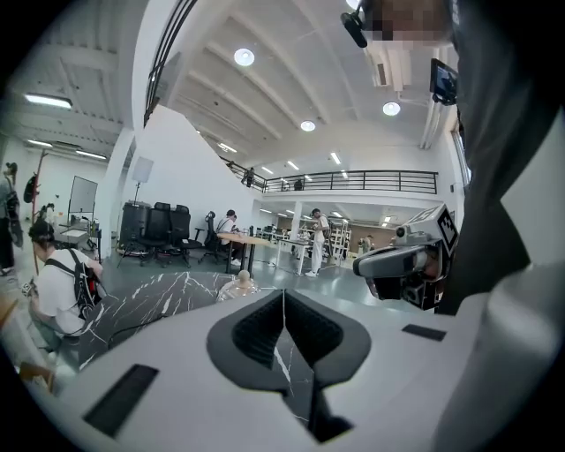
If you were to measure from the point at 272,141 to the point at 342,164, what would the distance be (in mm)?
3477

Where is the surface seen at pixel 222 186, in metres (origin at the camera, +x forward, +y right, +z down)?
(3.967, -1.904, -1.242)

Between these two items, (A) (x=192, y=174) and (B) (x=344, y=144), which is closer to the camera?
(A) (x=192, y=174)

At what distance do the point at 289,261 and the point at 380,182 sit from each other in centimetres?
435.9

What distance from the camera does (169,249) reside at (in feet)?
7.977

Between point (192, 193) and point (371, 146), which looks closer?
point (192, 193)

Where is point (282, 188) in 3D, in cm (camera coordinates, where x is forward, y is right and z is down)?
(620.6, 2.0, -176.4)

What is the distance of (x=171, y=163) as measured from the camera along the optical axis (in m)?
2.683

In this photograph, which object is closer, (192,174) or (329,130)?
(192,174)

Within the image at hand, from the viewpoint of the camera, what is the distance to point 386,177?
3953 millimetres

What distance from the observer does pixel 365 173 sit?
14.246 ft

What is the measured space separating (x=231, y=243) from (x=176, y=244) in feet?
3.956

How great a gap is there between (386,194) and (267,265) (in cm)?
451.5

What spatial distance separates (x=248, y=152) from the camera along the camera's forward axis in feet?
20.730

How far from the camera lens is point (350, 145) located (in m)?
4.429

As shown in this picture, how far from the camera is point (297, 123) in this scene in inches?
186.95

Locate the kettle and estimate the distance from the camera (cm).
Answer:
[239, 287], 26.6 cm

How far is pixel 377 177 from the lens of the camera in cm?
413.1
